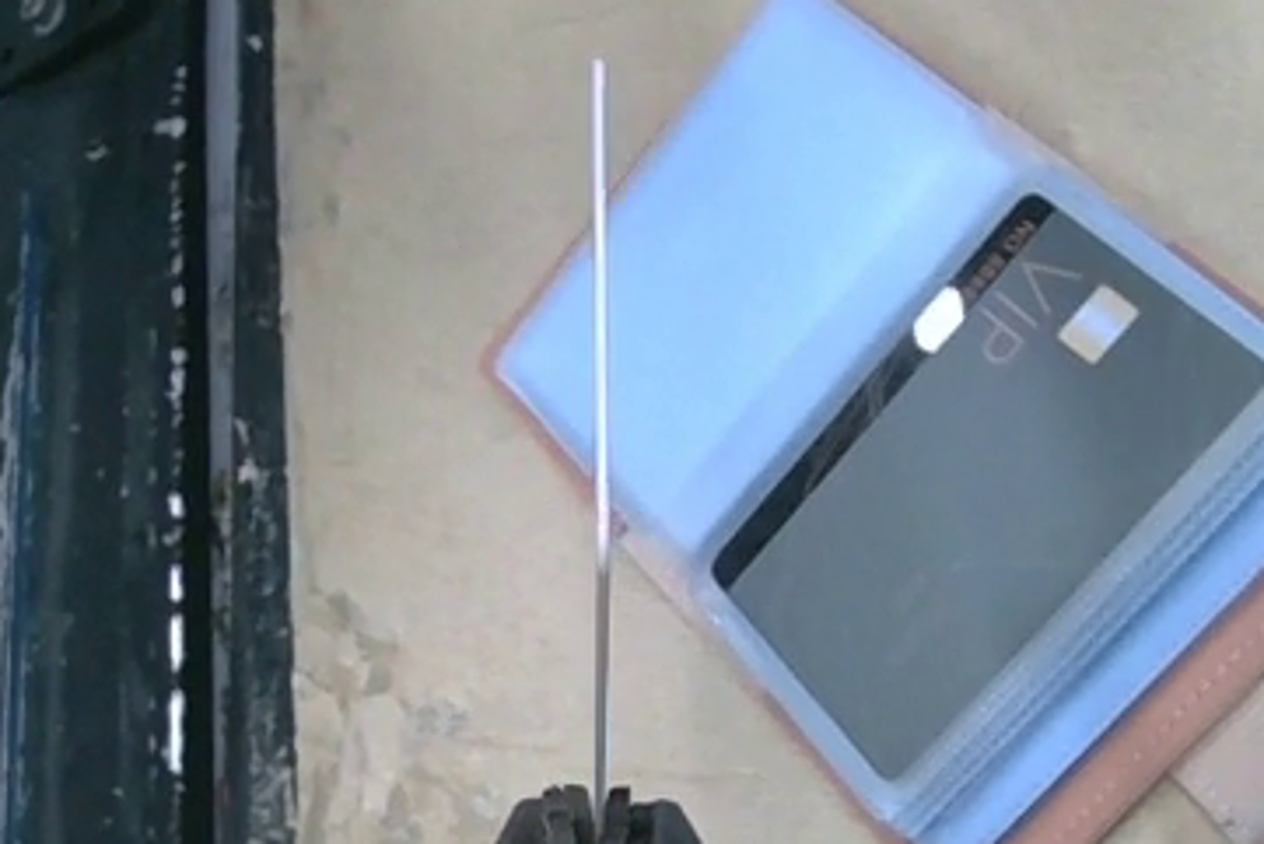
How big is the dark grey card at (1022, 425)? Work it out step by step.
Actual size ≈ 8.5 cm
Endpoints: (795, 675), (1153, 281)
Apparent size = sqrt((1153 - 795)^2 + (675 - 281)^2) = 532 px
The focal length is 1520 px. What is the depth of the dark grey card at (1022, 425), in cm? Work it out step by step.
Distance from the camera = focal length * actual size / apparent size = 1520 * 8.5 / 532 = 24.3 cm
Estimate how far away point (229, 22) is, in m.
0.419
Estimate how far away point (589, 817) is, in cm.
13.3
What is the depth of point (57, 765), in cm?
37.9
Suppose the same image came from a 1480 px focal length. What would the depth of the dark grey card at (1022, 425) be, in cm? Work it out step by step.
Distance from the camera = focal length * actual size / apparent size = 1480 * 8.5 / 532 = 23.6 cm
